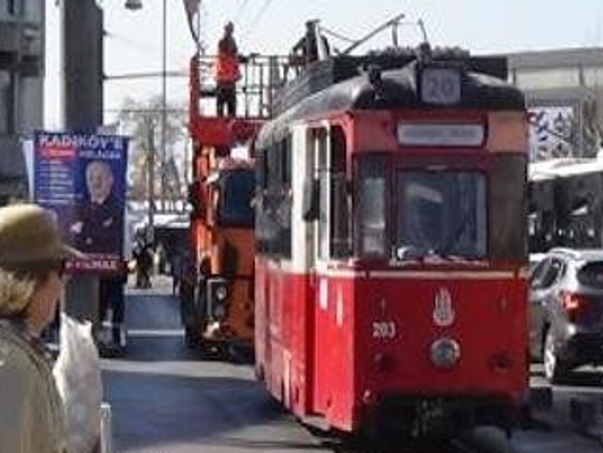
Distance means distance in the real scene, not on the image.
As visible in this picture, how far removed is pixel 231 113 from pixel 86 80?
17018 mm

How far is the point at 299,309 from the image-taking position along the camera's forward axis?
65.8 feet

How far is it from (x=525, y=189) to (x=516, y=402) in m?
1.81

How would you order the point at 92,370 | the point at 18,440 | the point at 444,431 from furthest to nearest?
the point at 444,431
the point at 92,370
the point at 18,440

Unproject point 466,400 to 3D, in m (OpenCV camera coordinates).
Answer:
(1.39, 1.46, 18.46)

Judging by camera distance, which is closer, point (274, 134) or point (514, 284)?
point (514, 284)

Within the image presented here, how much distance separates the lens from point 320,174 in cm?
1895

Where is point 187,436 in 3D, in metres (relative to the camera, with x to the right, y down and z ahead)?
(-1.11, 2.05, 21.43)

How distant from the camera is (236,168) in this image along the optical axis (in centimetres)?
3042

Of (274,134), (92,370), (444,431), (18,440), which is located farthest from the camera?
(274,134)

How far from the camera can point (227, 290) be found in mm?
30523

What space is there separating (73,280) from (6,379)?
12074 millimetres

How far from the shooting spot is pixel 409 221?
18385 mm

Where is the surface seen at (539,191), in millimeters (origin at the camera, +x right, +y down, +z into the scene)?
(4748, -703, 43874)

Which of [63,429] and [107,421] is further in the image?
[107,421]

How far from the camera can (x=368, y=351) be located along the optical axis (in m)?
18.2

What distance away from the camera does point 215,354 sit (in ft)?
112

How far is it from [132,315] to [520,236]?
1293 inches

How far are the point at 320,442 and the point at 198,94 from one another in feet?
42.3

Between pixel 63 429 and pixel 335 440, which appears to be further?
pixel 335 440

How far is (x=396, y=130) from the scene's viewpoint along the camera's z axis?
60.0ft

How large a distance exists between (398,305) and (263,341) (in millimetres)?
5610

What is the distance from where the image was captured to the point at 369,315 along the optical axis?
1814 cm
